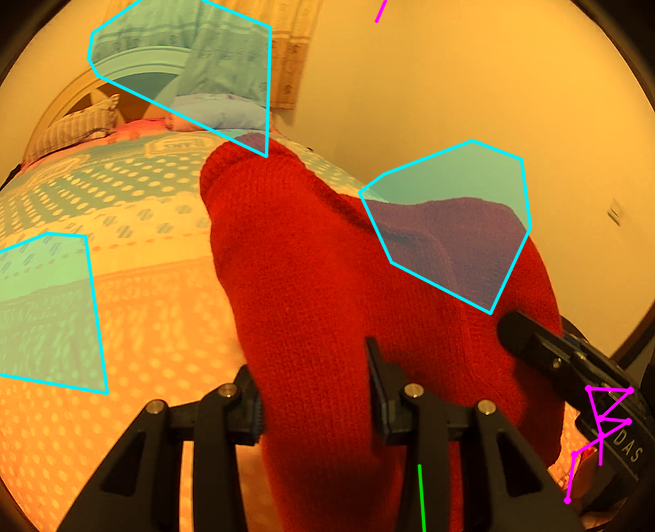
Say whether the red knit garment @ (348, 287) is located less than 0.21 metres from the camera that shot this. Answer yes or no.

yes

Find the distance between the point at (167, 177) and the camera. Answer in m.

0.514 metres

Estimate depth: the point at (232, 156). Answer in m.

0.114 metres

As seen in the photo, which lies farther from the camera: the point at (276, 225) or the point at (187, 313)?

the point at (187, 313)

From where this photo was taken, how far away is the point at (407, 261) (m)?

0.113 metres

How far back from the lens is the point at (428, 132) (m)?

1.247 metres

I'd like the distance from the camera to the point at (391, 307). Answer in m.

0.108 metres

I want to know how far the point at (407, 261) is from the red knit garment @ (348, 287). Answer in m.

0.033 metres

